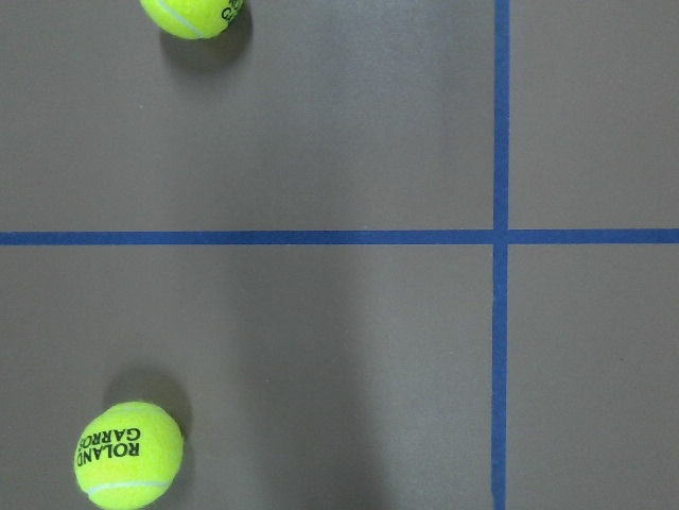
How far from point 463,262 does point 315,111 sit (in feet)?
0.491

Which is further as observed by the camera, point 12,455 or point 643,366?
point 12,455

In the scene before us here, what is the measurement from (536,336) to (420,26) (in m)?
0.230

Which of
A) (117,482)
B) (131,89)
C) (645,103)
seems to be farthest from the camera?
(131,89)

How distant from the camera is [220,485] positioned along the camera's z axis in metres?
0.368

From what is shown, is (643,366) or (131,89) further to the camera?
(131,89)

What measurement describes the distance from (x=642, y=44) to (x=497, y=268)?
6.99 inches

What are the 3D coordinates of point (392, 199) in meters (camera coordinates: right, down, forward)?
(0.037, -0.038, 0.346)

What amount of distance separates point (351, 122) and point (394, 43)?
0.062 metres

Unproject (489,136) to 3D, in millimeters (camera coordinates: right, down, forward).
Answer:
(103, -81, 338)

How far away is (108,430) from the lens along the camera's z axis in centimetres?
31.5

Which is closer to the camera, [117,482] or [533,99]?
[117,482]

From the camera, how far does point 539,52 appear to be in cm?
33.2

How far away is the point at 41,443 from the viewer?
0.380 m

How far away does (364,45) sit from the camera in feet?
1.126

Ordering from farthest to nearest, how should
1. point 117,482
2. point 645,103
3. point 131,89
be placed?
point 131,89 → point 645,103 → point 117,482

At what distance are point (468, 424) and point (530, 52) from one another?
0.859ft

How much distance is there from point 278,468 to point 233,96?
0.900 feet

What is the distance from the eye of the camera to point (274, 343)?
35.9 cm

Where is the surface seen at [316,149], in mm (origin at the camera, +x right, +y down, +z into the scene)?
(-16, -74, 350)

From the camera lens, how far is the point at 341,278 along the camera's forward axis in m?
0.352

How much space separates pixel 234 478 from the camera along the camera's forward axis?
0.366m

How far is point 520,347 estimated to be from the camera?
1.125ft
